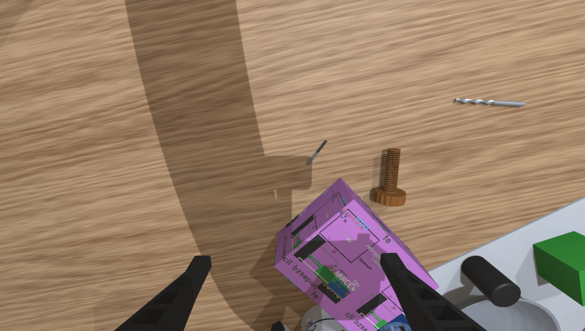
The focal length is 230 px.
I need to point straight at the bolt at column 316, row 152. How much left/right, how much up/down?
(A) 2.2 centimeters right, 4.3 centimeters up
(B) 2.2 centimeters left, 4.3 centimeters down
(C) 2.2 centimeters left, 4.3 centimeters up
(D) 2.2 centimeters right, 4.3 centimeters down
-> A
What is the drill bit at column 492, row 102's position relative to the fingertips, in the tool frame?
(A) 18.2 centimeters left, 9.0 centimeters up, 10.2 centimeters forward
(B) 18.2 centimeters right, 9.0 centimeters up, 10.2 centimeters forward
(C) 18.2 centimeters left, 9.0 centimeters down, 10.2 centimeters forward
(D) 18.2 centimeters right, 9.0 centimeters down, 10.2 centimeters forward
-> B
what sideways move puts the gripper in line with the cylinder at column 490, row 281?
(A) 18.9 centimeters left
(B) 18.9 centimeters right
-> B
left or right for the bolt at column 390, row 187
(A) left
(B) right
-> B
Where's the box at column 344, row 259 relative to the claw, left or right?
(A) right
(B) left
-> A
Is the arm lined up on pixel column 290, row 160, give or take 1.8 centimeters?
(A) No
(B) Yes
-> A
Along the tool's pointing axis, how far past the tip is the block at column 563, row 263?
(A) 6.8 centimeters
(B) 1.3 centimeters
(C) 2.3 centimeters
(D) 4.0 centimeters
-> A
